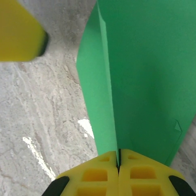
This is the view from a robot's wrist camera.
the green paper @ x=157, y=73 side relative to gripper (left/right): right
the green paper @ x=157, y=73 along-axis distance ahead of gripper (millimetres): 26
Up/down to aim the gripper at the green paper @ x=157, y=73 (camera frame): up
